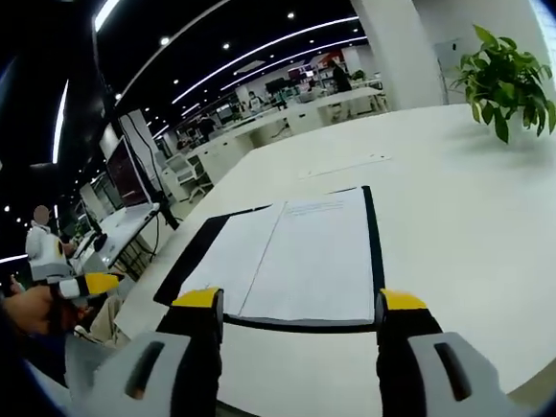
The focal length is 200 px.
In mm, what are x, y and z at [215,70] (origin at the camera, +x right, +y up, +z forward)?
(-1777, 3679, 4335)

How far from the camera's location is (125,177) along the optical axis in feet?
1.811

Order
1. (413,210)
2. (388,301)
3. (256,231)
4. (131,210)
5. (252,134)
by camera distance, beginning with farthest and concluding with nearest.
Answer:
(252,134), (131,210), (256,231), (413,210), (388,301)

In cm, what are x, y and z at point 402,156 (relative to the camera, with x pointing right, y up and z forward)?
(33.7, 14.3, 46.5)

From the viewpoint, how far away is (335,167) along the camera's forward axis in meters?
0.565

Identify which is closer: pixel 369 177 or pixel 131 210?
pixel 369 177

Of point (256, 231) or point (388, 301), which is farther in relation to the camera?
point (256, 231)

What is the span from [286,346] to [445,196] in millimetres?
371

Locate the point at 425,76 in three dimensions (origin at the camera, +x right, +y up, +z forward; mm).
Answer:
(1882, 1756, 1689)

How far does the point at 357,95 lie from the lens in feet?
6.850

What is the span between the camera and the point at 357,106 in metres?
4.169

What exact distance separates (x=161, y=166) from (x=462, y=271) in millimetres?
4248

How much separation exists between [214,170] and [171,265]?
2612 millimetres

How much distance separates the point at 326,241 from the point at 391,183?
21.1 cm

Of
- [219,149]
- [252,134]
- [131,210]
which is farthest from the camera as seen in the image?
[252,134]

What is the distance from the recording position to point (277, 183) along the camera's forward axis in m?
0.632

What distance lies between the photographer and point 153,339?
0.079 meters

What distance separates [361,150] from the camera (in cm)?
59.2

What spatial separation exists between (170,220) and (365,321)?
0.774 meters

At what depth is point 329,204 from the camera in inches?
15.92

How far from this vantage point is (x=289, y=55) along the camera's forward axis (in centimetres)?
501.8

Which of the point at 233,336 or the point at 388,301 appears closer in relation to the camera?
the point at 388,301

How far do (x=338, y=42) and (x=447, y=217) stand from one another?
698.9 centimetres
